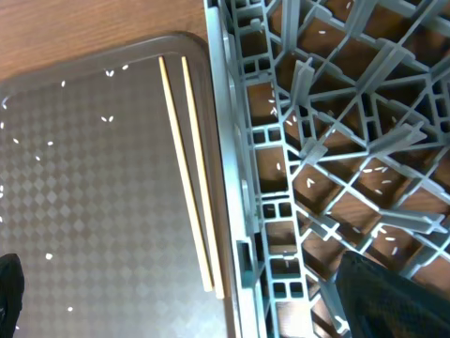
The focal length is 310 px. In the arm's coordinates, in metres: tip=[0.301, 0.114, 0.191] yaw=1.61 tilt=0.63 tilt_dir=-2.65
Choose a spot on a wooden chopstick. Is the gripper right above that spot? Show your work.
Wooden chopstick: pixel (192, 212)
Where the gripper would land: (232, 243)
Error right in the picture: about -0.052 m
Error up in the picture: about 0.017 m
Picture right, in the arm's axes = (cos(yaw), sin(yaw)) = (cos(1.61), sin(1.61)) = (-0.039, 0.999)
Picture up, in the arm's axes = (-sin(yaw), cos(yaw)) = (-0.999, -0.039)
Move = error right * picture right + error up * picture up = -0.052 * (-0.039, 0.999) + 0.017 * (-0.999, -0.039) = (-0.015, -0.053) m
Target = tip + move = (0.301, 0.114) + (-0.015, -0.053) = (0.286, 0.061) m
Distance to move = sqrt((-0.015)^2 + (-0.053)^2) = 0.055 m
Lined up (within 0.02 m)? 0.055 >= 0.02, so no
